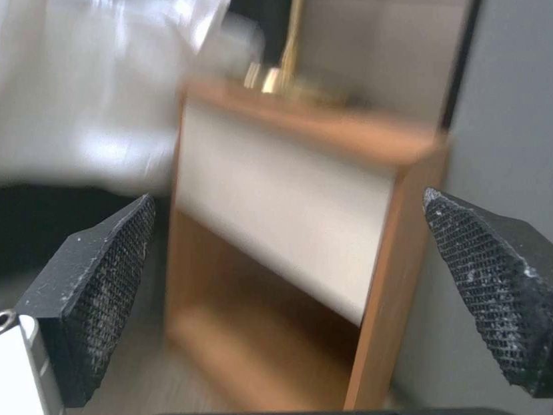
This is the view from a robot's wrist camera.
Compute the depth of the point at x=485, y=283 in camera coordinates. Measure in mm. 92
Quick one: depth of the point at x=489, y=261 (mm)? 90
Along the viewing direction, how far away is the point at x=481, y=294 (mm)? 94
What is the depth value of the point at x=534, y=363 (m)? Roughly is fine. 0.08
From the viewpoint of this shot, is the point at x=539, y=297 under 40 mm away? nope
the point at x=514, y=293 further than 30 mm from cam yep
